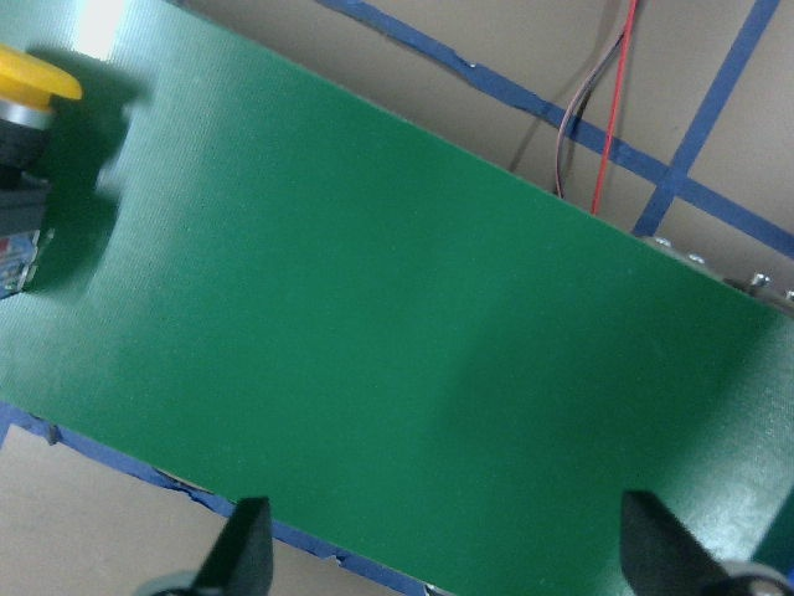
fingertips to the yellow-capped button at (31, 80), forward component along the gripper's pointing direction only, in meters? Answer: 0.015
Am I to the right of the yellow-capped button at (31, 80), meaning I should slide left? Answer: Yes.
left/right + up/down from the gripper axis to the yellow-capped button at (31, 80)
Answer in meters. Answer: 0.116 to the left / 0.118 up
